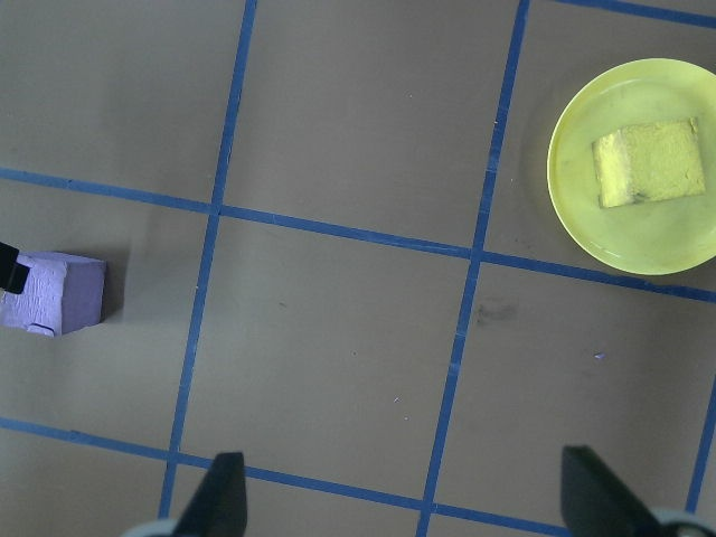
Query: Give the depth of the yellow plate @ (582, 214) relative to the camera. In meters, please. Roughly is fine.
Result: Depth: 0.46 meters.
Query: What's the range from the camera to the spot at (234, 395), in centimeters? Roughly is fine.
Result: Roughly 49 centimeters from the viewpoint.
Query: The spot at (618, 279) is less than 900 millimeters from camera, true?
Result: Yes.
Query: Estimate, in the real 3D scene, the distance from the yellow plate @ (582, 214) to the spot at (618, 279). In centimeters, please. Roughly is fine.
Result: They're about 7 centimeters apart.
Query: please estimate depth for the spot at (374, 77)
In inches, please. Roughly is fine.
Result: The spot at (374, 77) sits about 19 inches away.
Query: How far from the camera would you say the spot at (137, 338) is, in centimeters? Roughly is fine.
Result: About 49 centimeters.
